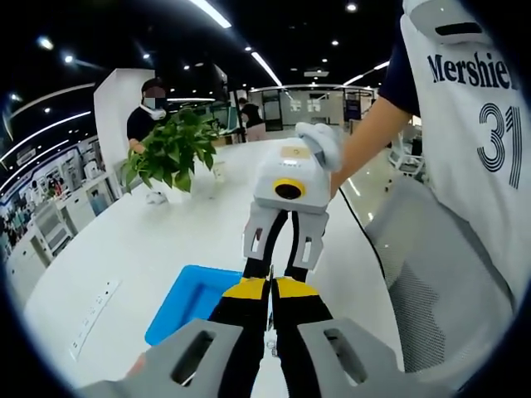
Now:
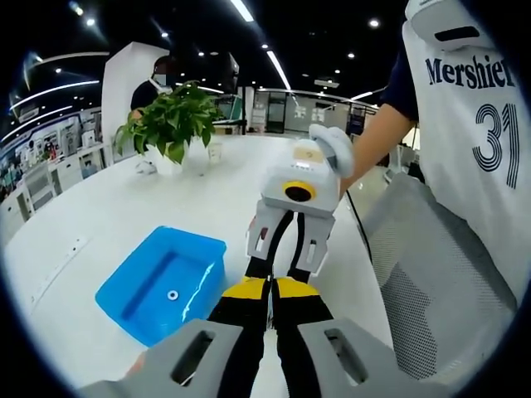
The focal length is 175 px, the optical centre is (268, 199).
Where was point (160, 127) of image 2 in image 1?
[162, 160]
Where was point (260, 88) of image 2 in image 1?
[252, 89]
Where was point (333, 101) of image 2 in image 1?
[326, 89]
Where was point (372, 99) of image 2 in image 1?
[365, 81]
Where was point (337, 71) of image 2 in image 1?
[324, 60]
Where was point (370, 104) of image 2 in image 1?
[363, 86]
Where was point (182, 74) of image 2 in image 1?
[172, 89]
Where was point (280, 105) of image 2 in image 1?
[274, 102]
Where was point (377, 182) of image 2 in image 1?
[383, 164]
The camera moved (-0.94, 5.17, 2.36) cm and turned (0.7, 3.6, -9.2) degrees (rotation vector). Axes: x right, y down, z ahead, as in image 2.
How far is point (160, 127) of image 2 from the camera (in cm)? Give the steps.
Match in image 1: (162, 160)
Lens distortion: too large to triangulate
Depth ≈ 44.1 cm
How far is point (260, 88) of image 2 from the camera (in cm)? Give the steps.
Match in image 1: (252, 89)
Lens distortion: too large to triangulate
Depth ≈ 522.8 cm
